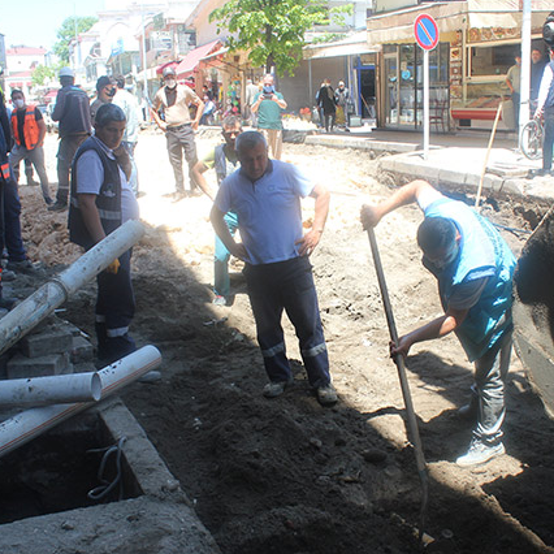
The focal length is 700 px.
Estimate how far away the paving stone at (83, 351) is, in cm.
431.6
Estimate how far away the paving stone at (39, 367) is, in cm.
361.9
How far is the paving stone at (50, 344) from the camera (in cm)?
373.2
